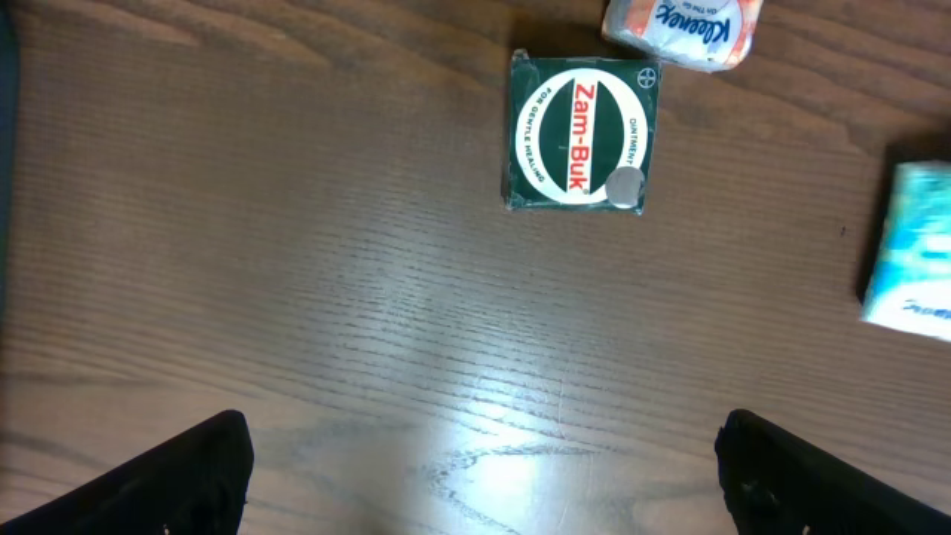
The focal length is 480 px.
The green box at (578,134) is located 14.6 cm from the end effector's fingertips.
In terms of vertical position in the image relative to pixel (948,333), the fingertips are further down.
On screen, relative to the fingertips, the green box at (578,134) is higher.
